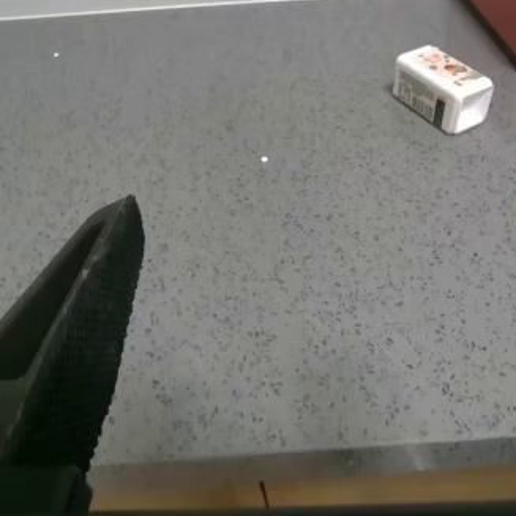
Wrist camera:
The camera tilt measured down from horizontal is 48°.
